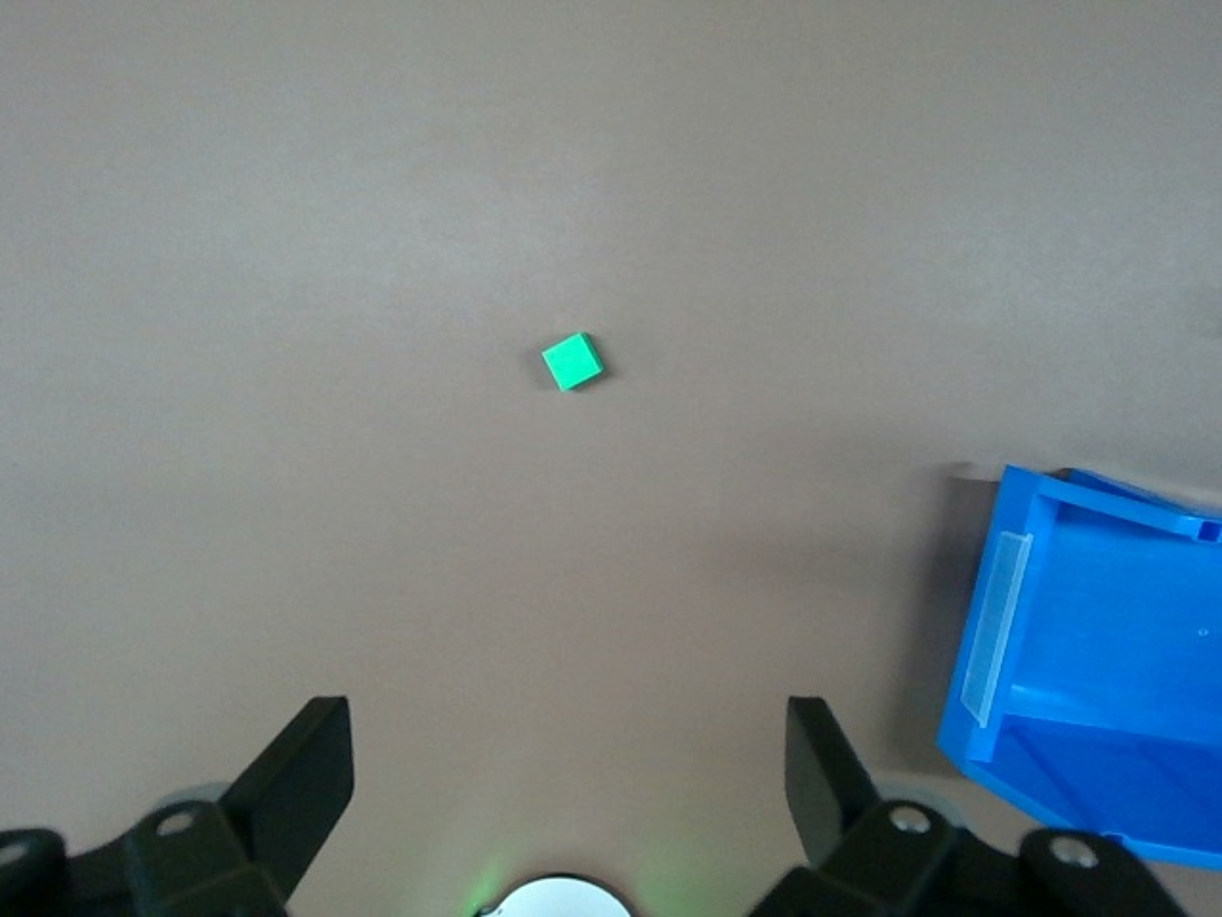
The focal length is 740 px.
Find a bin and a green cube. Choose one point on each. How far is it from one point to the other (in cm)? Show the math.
Bin: pixel (1072, 633), depth ~ 62.6 cm
Green cube: pixel (573, 362), depth ~ 58.3 cm
Difference in the image plane ~ 47.8 cm
Depth difference = 62.6 - 58.3 = 4.3 cm
Total distance = sqrt(difference in the image plane**2 + depth difference**2) = sqrt(47.8**2 + 4.3**2) = 48.0 cm
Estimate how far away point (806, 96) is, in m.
0.562
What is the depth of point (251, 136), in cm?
60.0
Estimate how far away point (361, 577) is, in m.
0.665
